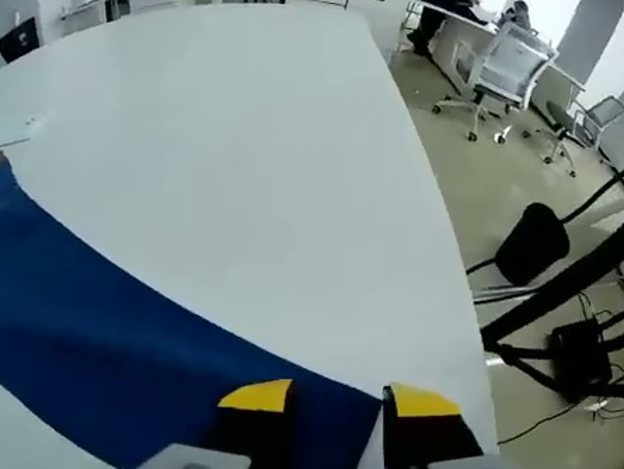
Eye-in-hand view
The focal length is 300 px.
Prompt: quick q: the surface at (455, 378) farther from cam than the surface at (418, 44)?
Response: No

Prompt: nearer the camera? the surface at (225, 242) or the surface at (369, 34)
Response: The surface at (225, 242)

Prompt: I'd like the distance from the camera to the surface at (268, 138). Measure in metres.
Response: About 0.230m

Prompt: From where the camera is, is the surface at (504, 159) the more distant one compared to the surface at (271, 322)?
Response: Yes

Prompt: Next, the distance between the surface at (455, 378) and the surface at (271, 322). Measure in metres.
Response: About 0.103m

